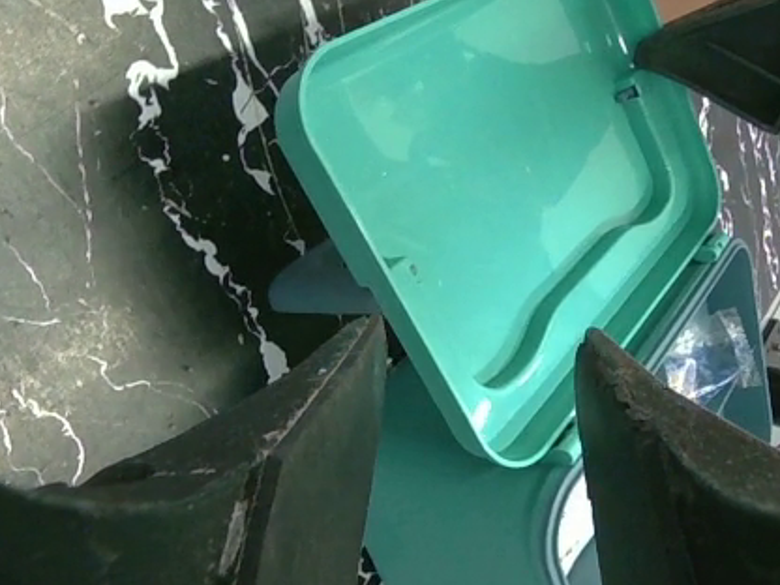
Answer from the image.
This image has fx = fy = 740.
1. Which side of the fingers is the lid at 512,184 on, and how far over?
right: 1.2 cm
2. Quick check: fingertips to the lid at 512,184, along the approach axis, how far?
13.3 cm
